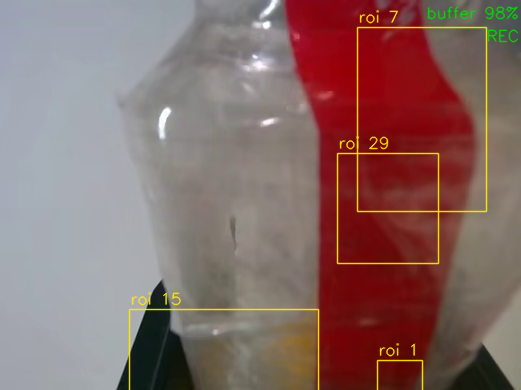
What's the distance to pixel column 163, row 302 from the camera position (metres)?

0.069

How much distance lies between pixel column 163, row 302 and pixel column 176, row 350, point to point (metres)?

0.010

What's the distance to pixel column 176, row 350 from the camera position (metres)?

0.065

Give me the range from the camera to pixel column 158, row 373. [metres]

0.061

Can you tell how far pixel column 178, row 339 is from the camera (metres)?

0.067

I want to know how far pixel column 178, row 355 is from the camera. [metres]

0.065

